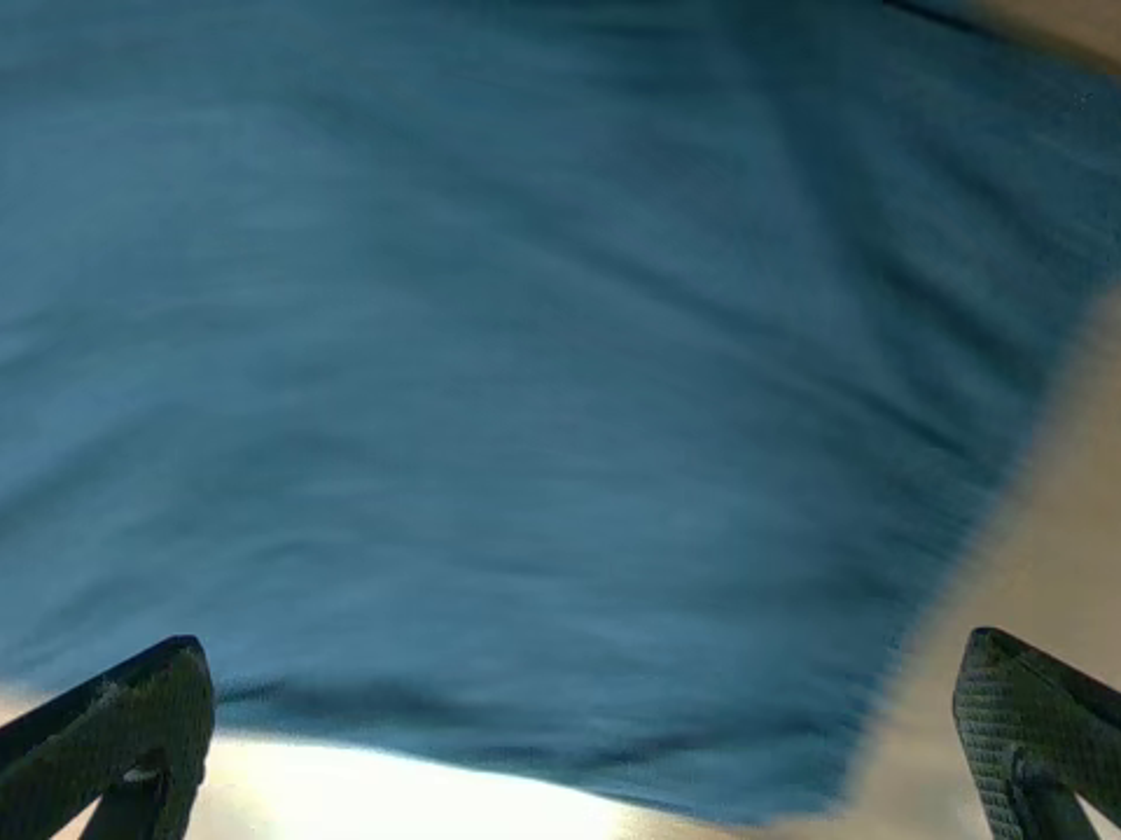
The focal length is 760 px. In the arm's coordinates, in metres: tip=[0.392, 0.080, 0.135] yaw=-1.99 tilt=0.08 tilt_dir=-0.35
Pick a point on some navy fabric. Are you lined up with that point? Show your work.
Navy fabric: at (451, 346)
Spot straight below the gripper: (582, 368)
Gap right in the image ≈ -0.040 m
Gap up in the image ≈ 0.006 m
Image right, in the arm's axes = (cos(yaw), sin(yaw)) = (cos(-1.99), sin(-1.99)) = (-0.407, -0.913)
Image up, in the arm's axes = (-sin(yaw), cos(yaw)) = (0.913, -0.407)
Move = gap right × image right + gap up × image up = -0.040 × (-0.407, -0.913) + 0.006 × (0.913, -0.407) = (0.022, 0.034) m
Target = tip + move = (0.392, 0.080) + (0.022, 0.034) = (0.414, 0.114) m
Distance to move = √(0.022² + 0.034²) = 0.040 m
Lined up (within 0.02 m)? 0.040 ≥ 0.02, so no
